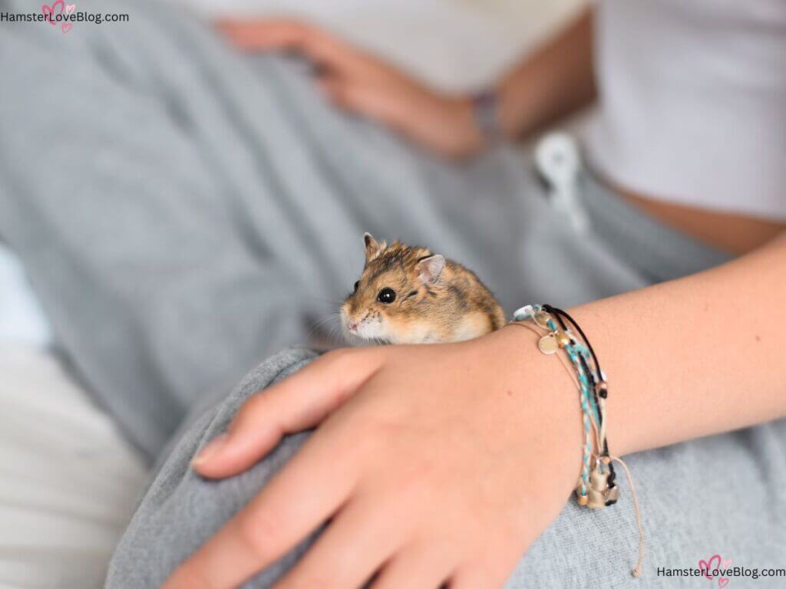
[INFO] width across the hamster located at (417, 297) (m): 0.032
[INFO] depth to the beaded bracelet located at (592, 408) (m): 0.359
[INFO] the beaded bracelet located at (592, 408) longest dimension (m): 0.091
